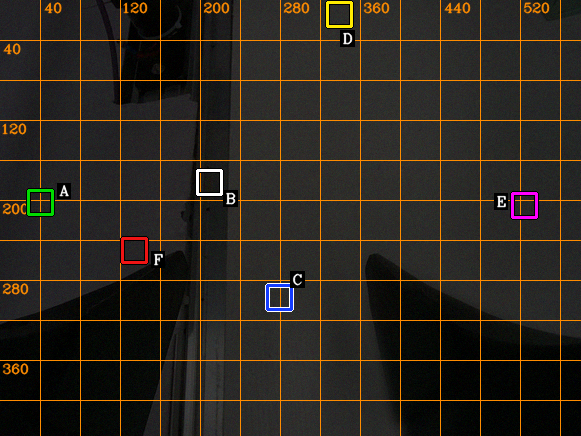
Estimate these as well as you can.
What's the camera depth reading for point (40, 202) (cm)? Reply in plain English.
Roughly 43 centimeters from the viewpoint.
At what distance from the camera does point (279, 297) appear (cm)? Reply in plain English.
32 centimeters.
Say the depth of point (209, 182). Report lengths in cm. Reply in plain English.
It's 39 centimeters away.
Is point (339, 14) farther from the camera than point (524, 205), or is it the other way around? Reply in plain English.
I'd go with point (339, 14).
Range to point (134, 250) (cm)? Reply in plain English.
37 centimeters, roughly.
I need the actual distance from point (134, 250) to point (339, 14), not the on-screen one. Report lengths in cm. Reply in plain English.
approx 37 centimeters
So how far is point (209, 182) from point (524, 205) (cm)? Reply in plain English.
They're about 31 centimeters apart.
